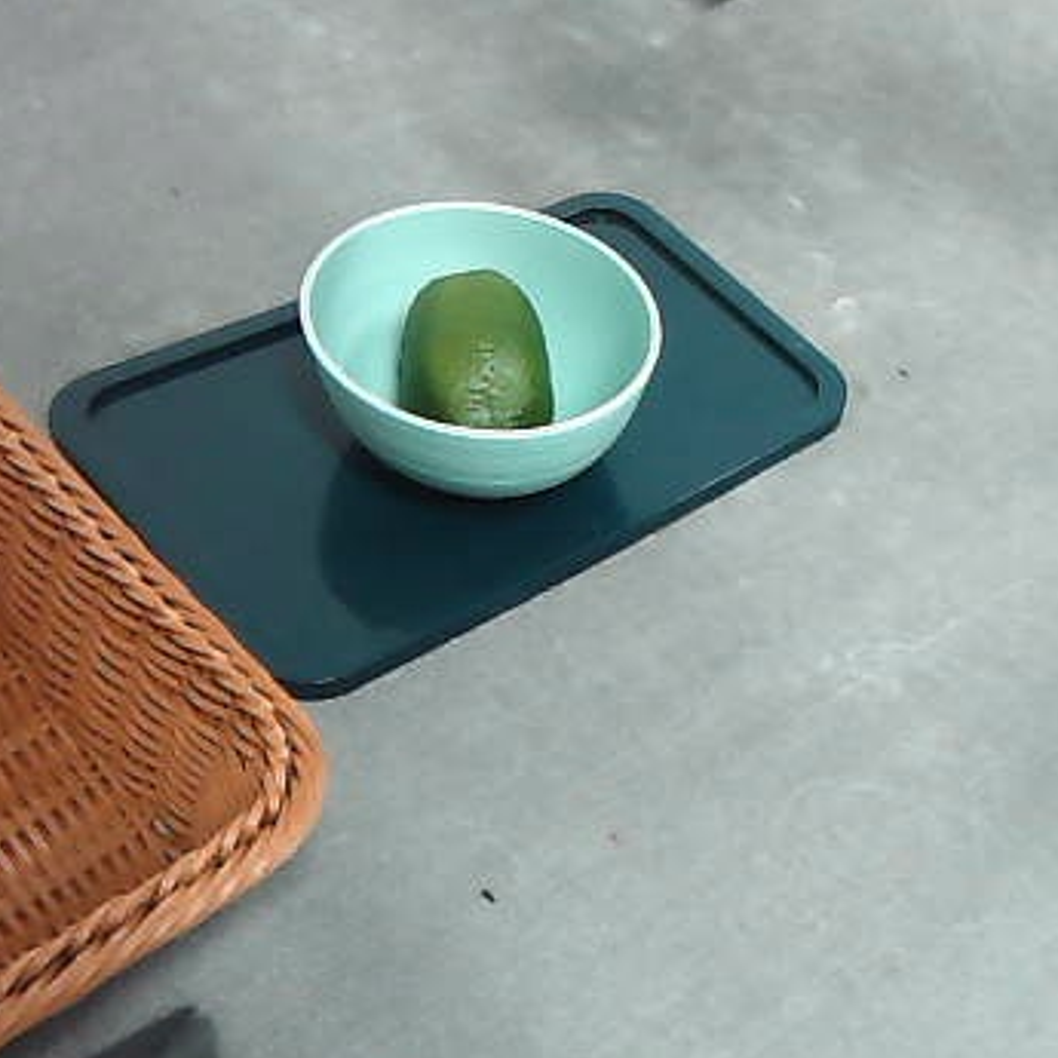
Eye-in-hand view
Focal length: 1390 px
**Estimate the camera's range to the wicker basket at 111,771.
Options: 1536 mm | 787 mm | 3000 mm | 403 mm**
403 mm

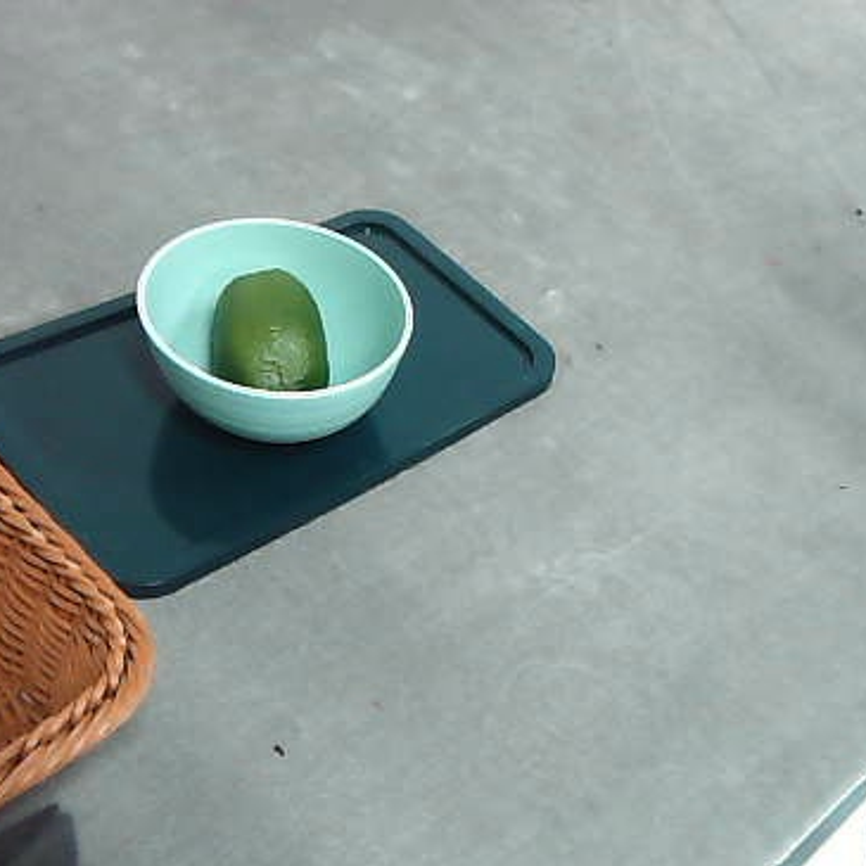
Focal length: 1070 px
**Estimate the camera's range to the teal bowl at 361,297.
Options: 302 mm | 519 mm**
519 mm

